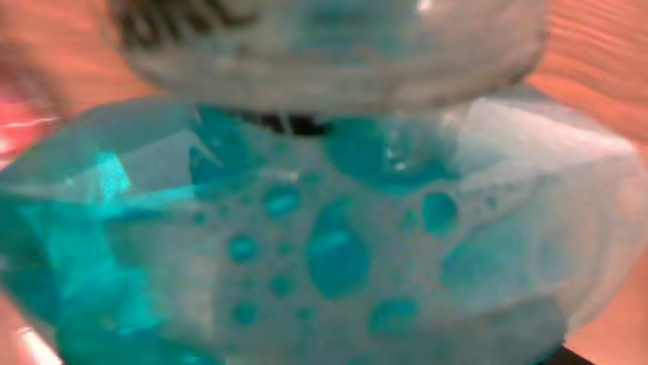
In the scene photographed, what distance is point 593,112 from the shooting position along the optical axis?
223 mm

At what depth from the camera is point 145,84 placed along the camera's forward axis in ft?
0.515

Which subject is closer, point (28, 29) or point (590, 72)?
point (28, 29)

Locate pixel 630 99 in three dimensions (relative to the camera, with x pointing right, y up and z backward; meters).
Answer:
(0.214, 0.059, -0.230)

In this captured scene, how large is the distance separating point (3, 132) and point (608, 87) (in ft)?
1.135

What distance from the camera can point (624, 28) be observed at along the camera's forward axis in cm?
22.2

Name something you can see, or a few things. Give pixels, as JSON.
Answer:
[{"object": "teal packet", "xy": [334, 243]}]

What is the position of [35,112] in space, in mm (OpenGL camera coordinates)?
(-128, 31, -144)

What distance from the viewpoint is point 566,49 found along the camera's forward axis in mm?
213

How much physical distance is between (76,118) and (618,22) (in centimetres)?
32.9

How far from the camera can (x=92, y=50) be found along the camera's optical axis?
147mm

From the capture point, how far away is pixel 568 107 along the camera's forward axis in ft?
0.715

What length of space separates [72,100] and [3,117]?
0.087 ft

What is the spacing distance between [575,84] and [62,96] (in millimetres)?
295

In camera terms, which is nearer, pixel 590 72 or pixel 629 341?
pixel 590 72

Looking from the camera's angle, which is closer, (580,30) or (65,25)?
(65,25)

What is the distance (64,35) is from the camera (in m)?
0.144

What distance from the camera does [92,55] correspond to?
0.147 metres
